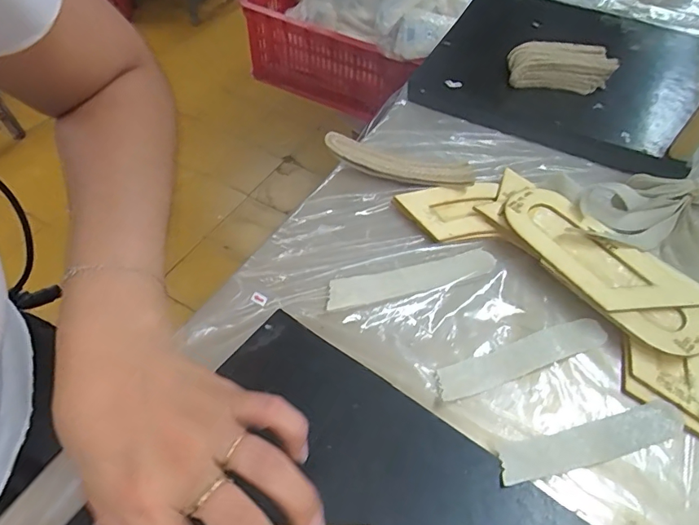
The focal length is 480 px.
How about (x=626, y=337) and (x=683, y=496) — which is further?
(x=626, y=337)

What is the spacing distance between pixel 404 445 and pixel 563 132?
37.9 centimetres

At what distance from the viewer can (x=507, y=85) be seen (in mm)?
538

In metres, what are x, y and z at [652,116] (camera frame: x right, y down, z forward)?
(0.321, -0.155, 0.505)

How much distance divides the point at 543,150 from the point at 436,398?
30.8 centimetres

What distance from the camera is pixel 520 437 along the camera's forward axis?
31.1 centimetres

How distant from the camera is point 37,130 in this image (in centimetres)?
68.1

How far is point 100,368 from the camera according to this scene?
227 mm

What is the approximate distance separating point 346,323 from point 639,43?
0.565 m

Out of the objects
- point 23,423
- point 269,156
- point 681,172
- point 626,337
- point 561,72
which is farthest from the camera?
point 269,156

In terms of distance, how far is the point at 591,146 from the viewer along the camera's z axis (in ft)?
1.608

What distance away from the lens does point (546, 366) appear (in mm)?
348

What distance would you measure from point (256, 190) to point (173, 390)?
1.301 meters

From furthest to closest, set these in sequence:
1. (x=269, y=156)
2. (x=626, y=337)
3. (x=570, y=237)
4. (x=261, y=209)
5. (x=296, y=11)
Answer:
(x=269, y=156) > (x=261, y=209) > (x=296, y=11) > (x=570, y=237) > (x=626, y=337)

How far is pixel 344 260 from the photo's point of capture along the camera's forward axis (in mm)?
399

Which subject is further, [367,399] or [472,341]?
[472,341]

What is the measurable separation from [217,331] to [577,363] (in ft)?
0.874

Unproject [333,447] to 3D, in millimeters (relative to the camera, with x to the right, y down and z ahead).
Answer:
(-10, 111, 288)

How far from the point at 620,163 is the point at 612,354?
21.7 centimetres

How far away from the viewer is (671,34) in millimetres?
652

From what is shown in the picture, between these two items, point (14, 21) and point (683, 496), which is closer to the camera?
point (14, 21)

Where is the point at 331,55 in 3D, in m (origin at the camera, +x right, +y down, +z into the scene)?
(-0.038, -0.446, 1.029)

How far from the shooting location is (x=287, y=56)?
1098mm
